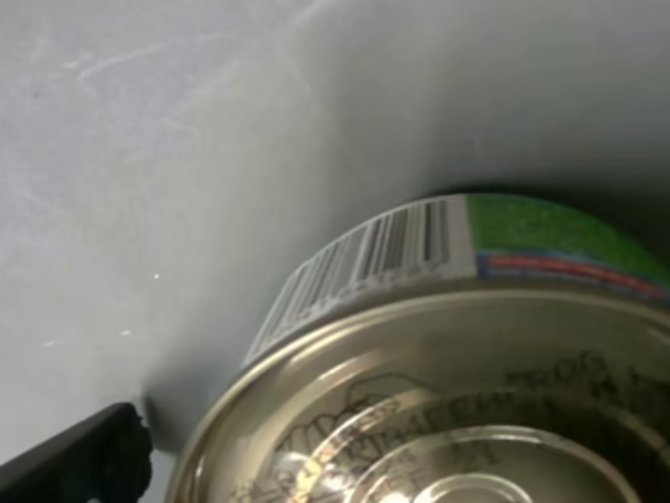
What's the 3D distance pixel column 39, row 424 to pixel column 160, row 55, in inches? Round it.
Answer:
3
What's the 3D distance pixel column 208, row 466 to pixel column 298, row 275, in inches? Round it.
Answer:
1
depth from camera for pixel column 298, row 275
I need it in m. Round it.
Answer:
0.08
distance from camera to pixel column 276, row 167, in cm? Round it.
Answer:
8
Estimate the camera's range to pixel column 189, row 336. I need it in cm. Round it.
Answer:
10
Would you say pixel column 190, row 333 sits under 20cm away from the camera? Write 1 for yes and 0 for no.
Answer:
1
